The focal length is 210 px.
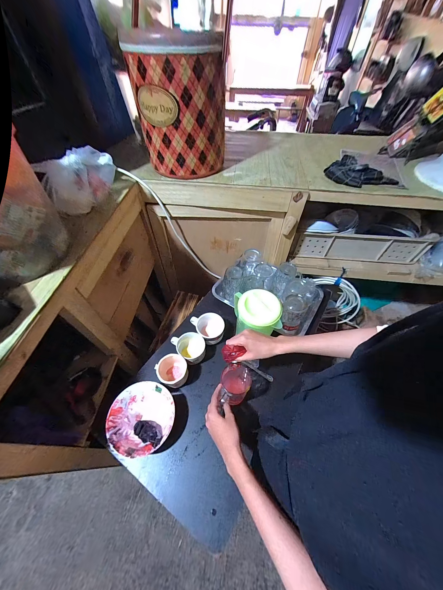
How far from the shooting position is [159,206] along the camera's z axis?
799mm

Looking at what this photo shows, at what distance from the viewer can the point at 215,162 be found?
2.418 ft

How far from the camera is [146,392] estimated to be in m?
0.561

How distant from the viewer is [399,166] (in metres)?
0.925

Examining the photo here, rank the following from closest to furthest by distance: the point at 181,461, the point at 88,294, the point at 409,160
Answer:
the point at 181,461, the point at 88,294, the point at 409,160

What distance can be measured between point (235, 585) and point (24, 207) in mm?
1442

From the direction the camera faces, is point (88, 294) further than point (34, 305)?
Yes

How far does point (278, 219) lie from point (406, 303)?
1287mm

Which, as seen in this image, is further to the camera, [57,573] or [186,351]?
[57,573]

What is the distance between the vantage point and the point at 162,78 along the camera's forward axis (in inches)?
22.01

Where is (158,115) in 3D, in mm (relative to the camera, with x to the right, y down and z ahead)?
(-187, -533, 617)

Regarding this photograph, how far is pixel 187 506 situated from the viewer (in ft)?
1.462

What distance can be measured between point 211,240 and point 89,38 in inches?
33.09

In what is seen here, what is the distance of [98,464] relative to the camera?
23.84 inches

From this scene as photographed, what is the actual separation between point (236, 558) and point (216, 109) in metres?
1.677

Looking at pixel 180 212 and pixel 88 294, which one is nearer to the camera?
pixel 88 294

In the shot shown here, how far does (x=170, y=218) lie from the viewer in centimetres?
83.8

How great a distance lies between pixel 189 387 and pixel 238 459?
0.840 ft

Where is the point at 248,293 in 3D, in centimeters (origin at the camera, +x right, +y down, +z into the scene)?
(6.9, -0.4, 53.7)

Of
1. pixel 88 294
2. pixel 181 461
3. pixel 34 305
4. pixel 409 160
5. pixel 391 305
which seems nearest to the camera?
pixel 34 305

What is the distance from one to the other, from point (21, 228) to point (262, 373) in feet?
2.132

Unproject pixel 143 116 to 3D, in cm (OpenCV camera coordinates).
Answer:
(-24.0, -55.4, 64.6)

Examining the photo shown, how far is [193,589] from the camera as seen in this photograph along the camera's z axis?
32.07 inches
